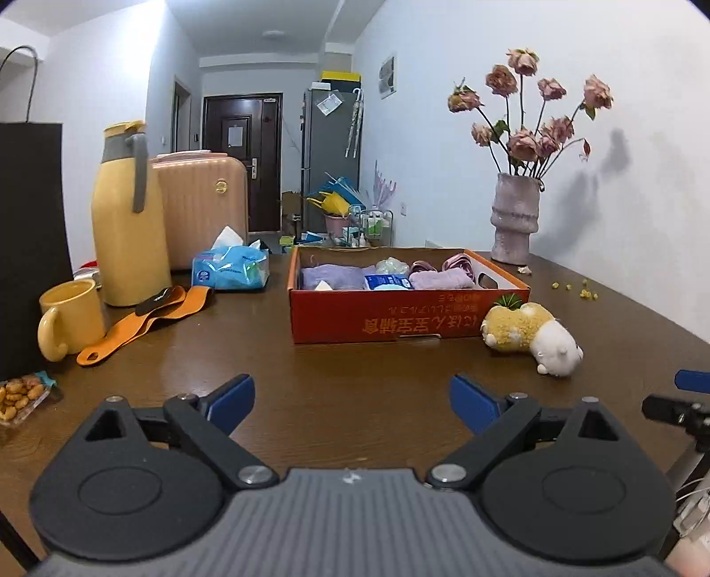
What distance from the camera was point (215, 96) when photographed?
3890 millimetres

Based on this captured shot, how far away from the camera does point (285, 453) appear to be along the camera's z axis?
239 mm

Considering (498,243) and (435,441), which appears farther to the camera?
(498,243)

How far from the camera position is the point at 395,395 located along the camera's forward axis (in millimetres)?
317

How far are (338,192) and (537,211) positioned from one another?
229.3 cm

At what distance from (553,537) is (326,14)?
3.910 meters

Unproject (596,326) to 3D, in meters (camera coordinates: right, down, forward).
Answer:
(0.428, 0.053, 0.470)

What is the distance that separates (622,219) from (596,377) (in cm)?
56.6

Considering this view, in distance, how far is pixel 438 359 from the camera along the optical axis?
383 mm

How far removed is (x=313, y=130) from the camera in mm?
2903

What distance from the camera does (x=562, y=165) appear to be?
807 mm

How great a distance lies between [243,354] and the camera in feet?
1.221

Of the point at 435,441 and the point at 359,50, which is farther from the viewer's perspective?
the point at 359,50

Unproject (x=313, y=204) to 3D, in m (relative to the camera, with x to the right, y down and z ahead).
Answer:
(-0.383, -0.868, 3.038)

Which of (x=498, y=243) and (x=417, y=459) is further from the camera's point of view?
(x=498, y=243)

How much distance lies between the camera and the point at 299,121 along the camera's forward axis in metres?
4.334

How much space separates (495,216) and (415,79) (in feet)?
4.787

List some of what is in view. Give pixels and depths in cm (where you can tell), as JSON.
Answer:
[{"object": "snack pack", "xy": [22, 397]}, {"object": "blue-and-white packet", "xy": [388, 282]}, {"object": "brown tabletop", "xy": [311, 377], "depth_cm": 34.1}, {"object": "orange cardboard box", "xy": [400, 318], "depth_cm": 40.6}]
